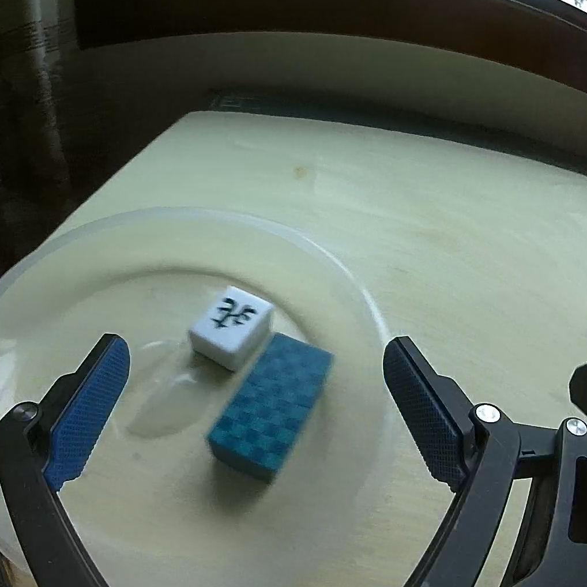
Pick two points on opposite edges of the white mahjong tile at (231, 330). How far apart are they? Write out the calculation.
Real span ≈ 4.2 cm
Edges: (207, 357), (262, 298)
Apparent span = sqrt((262 - 207)^2 + (357 - 298)^2) = 81 px
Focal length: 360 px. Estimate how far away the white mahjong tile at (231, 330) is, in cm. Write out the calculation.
Depth = focal length * real span / apparent span = 360 * 4.2 / 81 = 18.7 cm
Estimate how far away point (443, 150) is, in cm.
38.9
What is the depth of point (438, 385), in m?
0.08
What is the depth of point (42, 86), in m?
0.49
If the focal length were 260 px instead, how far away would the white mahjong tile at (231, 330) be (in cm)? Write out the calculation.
Depth = focal length * real span / apparent span = 260 * 4.2 / 81 = 13.5 cm
